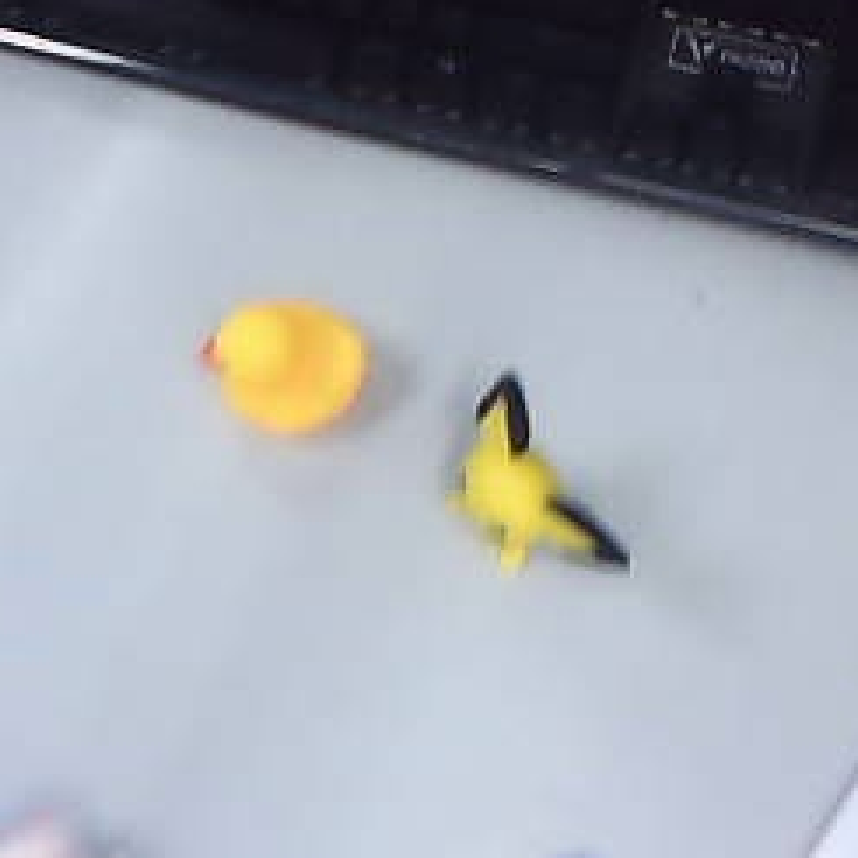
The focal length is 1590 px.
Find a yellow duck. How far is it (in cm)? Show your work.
Position in the image: (288, 358)
Edges: (215, 367), (365, 367)
Size in pixels = 365 - 215 = 150 px
Actual size ~ 5.0 cm
Distance = focal length * actual size / size in pixels = 1590 * 5.0 / 150 = 53.0 cm
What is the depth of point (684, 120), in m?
0.54
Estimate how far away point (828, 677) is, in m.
0.50
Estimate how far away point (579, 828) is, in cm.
48.1
